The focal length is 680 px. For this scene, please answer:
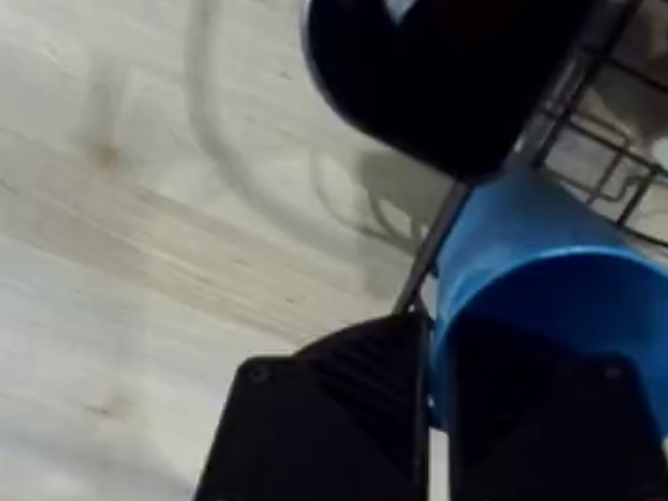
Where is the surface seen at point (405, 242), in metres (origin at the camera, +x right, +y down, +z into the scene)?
(0.032, -0.004, 0.302)

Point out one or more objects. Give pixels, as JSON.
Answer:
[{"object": "cup", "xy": [571, 311]}]

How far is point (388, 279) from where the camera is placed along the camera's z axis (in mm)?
310

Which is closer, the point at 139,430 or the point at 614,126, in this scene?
the point at 614,126

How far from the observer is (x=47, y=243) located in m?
0.313

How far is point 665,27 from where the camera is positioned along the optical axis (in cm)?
25.6

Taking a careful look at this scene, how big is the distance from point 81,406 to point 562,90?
267 mm

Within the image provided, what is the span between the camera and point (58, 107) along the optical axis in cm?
28.8

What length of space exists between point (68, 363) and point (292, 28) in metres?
0.188

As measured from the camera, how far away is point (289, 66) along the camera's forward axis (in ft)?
0.901

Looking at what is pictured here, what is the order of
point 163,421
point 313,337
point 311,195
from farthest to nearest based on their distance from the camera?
point 163,421
point 313,337
point 311,195

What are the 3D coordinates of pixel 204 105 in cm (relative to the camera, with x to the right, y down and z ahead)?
(-5.0, -5.7, 28.3)

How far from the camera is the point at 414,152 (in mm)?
151

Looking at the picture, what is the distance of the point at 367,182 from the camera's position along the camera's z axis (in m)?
0.292

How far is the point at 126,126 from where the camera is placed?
0.289 metres

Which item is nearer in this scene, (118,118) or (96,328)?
(118,118)

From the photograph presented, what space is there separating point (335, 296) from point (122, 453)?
5.57 inches

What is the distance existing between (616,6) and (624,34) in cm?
1.2
